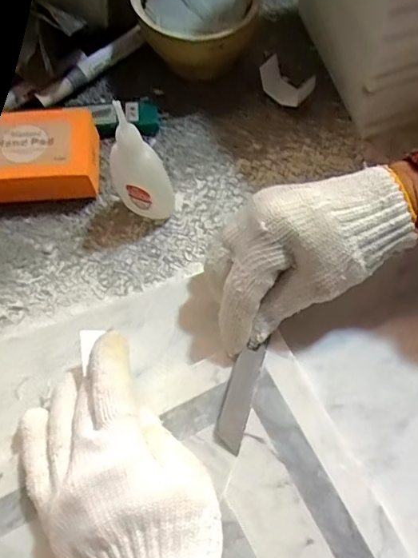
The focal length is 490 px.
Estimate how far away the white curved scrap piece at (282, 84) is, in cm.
41.9
